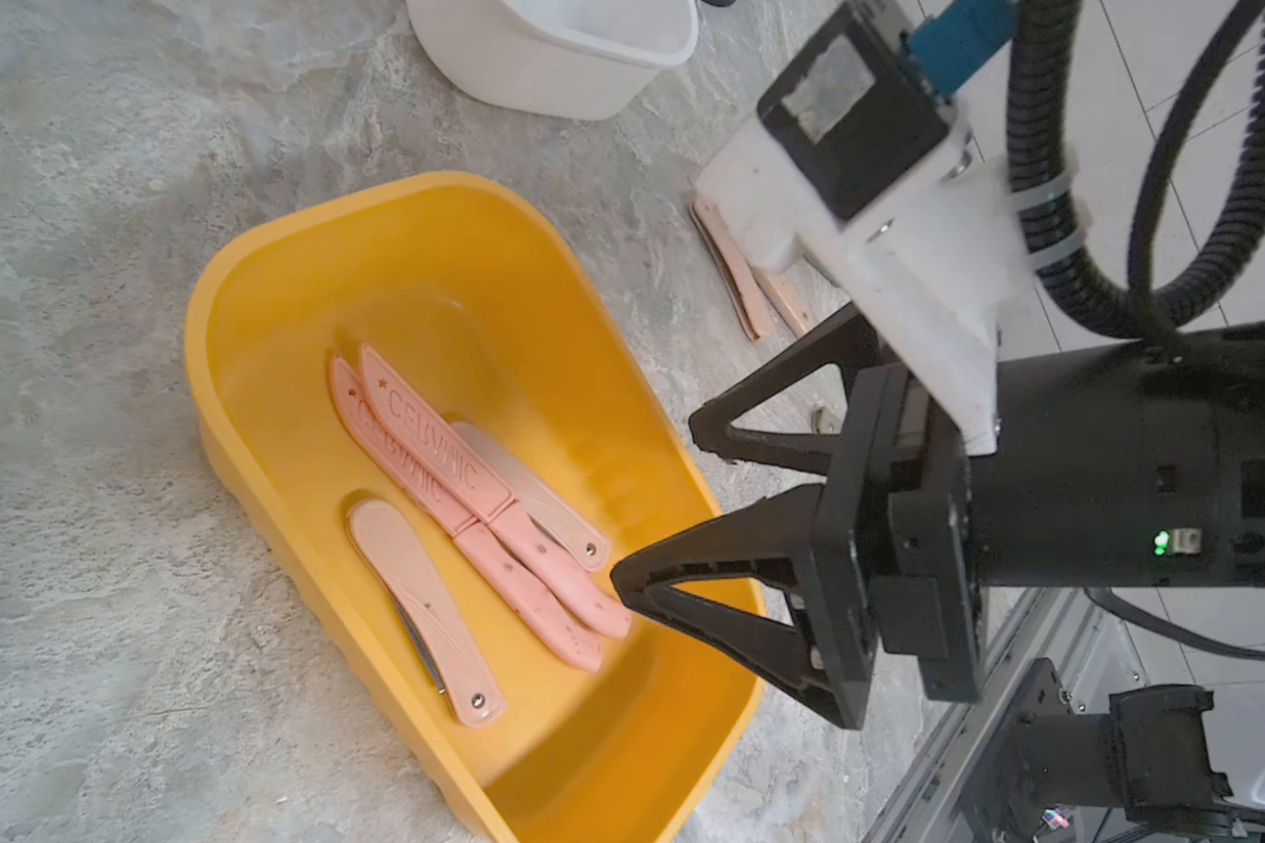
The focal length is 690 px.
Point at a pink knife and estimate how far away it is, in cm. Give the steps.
Position in the image: (435, 445)
Edge pixels: (363, 373), (625, 634)
Apparent size = √((625 − 363)² + (634 − 373)²) = 370 px
True size ≈ 16.2 cm
Depth = focal length × true size ÷ apparent size = 690 × 16.2 ÷ 370 = 30.2 cm
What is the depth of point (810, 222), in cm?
14.2
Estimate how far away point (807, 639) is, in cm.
18.4
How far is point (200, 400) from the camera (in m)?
0.195
